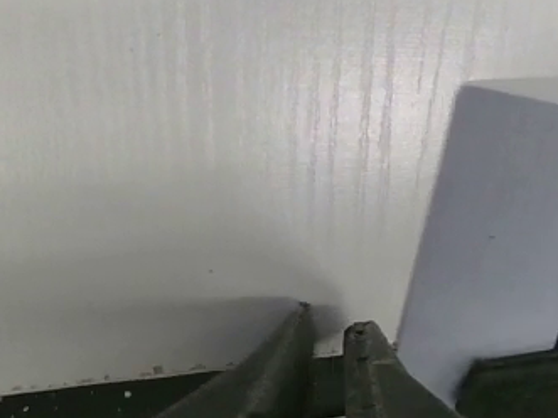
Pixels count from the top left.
So how far away from us is the spot at pixel (506, 32) in this picture?
=> approximately 0.136 metres
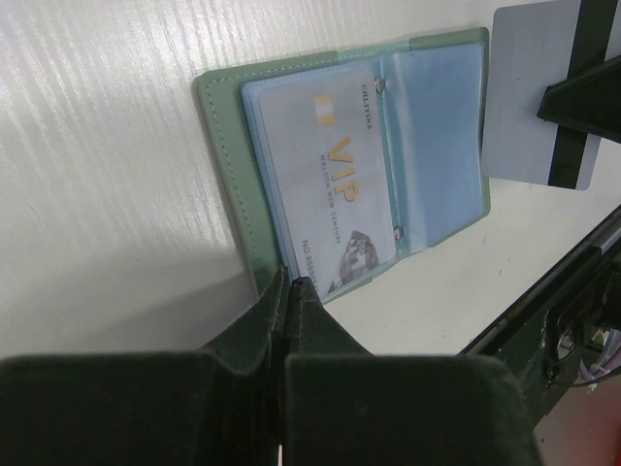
So how far away from us is the spot at pixel (585, 308) in this picture?
=> approximately 0.349 metres
